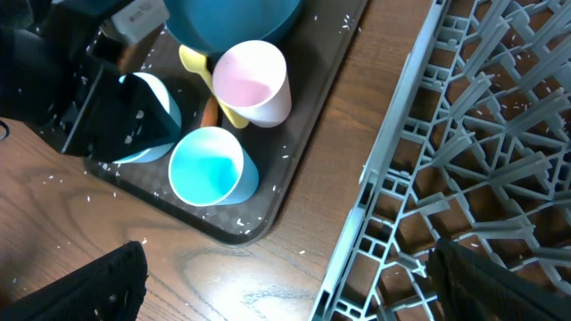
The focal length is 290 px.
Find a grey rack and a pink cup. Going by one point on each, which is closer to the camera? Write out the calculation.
Grey rack: pixel (510, 139), depth ≈ 28.4 cm
Pink cup: pixel (251, 81), depth ≈ 33.3 cm
Depths: 28.4 < 33.3
Answer: grey rack
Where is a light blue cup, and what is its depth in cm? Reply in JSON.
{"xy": [212, 170], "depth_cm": 33.0}
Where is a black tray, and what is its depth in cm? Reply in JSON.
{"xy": [314, 47], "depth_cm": 37.3}
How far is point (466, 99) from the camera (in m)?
0.260
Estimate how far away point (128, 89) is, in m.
0.219
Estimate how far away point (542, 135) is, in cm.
28.1
